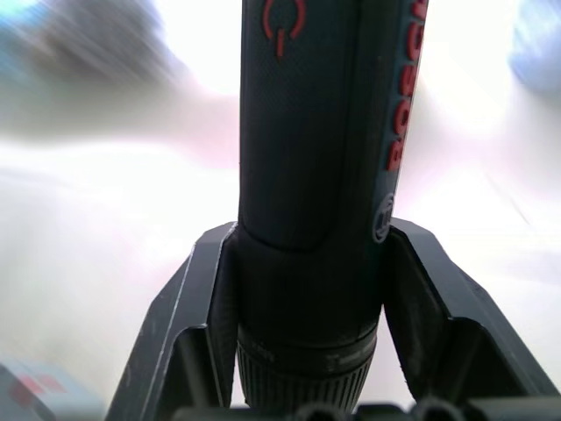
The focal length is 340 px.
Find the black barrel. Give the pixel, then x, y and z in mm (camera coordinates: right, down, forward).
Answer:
(316, 132), at (6, -13, 59)

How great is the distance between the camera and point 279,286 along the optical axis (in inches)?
2.81

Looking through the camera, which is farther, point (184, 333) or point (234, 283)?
point (234, 283)

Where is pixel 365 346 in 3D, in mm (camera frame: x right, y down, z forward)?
(20, 32, 80)

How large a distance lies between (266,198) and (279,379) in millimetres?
43

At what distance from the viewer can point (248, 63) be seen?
0.06 m

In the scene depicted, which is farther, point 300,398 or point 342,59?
point 300,398

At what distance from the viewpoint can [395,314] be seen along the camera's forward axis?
0.08 m

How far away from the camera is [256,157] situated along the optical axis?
66 mm

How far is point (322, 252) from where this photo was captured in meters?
0.07

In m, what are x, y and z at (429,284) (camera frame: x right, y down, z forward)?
(0.028, 0.014, 0.062)

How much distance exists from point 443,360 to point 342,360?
0.02 m

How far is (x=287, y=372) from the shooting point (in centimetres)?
7.8

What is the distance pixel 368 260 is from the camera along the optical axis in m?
0.07

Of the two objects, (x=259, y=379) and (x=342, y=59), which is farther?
(x=259, y=379)

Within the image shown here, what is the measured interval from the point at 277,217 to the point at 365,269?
0.071 ft

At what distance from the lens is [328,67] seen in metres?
0.06
